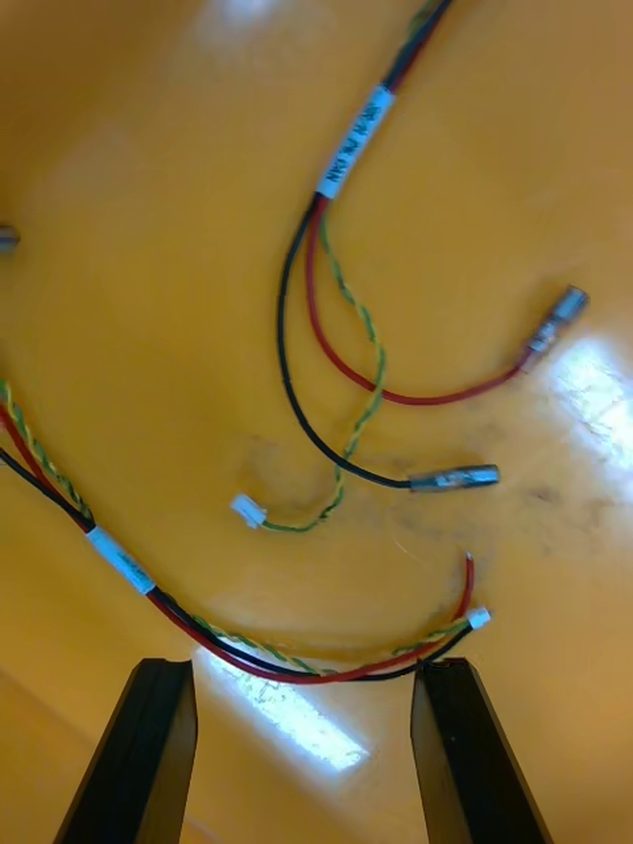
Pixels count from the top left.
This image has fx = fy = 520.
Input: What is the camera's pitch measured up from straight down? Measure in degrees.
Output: 17°
